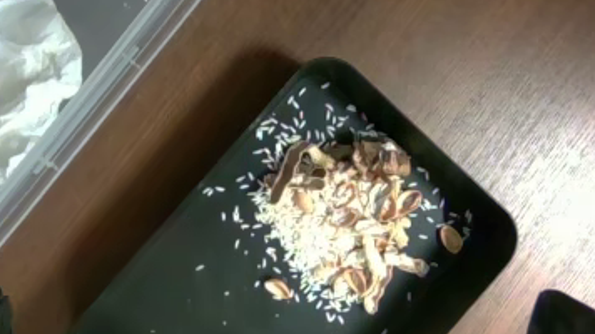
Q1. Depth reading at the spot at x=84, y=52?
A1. 0.34 m

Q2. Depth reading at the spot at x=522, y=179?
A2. 0.41 m

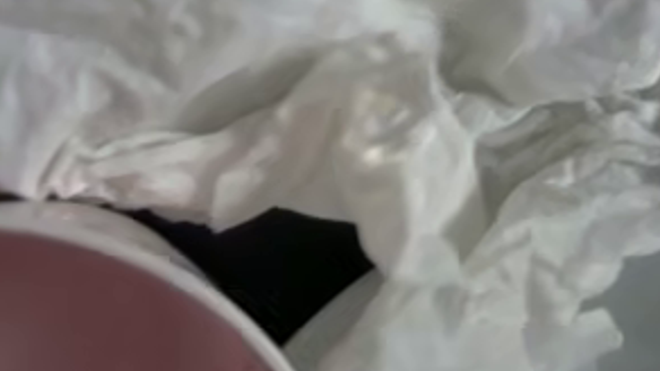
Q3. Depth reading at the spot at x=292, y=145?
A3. 0.11 m

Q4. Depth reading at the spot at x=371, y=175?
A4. 0.11 m

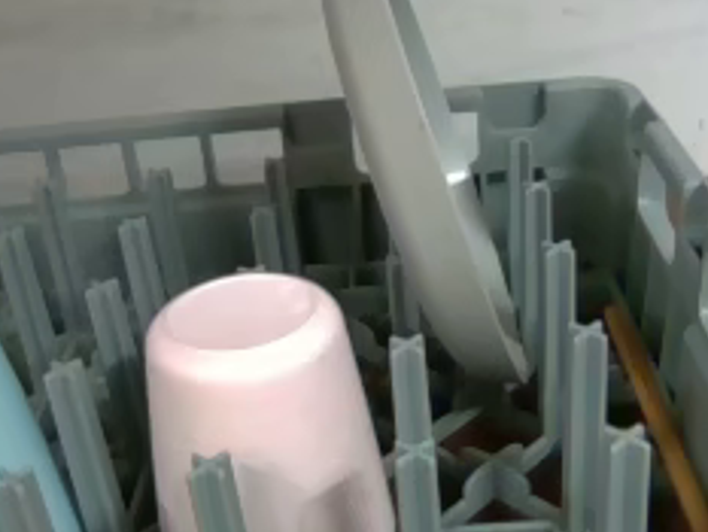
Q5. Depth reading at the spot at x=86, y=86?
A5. 0.62 m

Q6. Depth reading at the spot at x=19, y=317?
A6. 0.47 m

